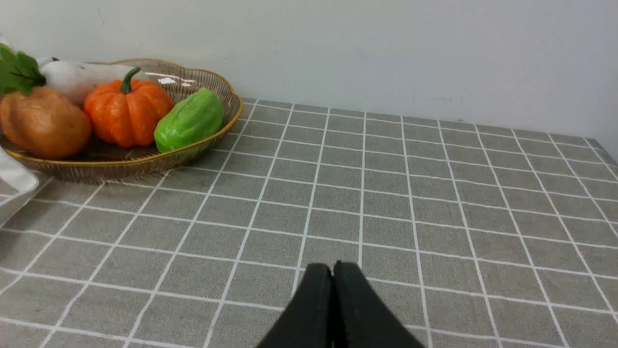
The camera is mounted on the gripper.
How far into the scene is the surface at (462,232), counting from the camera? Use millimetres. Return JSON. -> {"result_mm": 412}
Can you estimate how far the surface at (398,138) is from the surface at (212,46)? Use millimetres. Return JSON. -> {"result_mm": 273}
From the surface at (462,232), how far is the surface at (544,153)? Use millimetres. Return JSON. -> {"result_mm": 233}
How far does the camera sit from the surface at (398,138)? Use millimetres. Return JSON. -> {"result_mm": 563}
